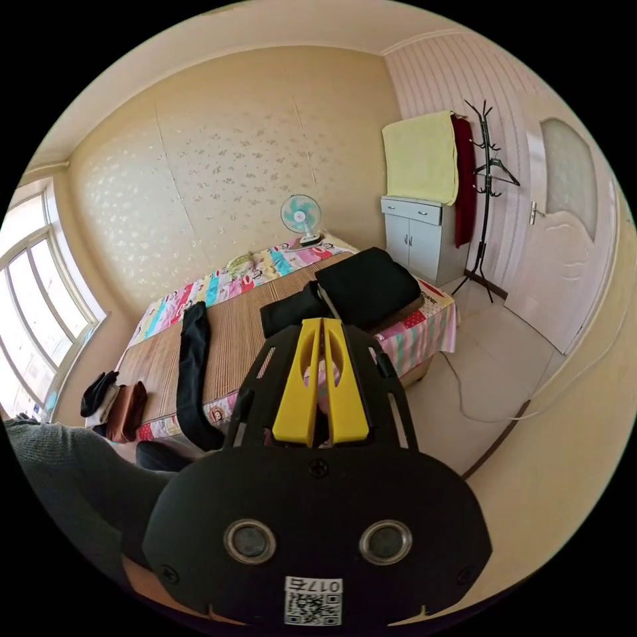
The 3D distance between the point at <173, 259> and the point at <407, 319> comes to 2.55 metres.
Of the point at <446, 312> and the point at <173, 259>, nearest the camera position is the point at <446, 312>.
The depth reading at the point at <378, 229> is 2.48 metres.
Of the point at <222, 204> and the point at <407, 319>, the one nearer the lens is the point at <407, 319>.
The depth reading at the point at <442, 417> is 1.13 metres.
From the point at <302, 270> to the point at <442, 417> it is 1.65 metres.
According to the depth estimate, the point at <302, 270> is 1.58 metres from the camera.
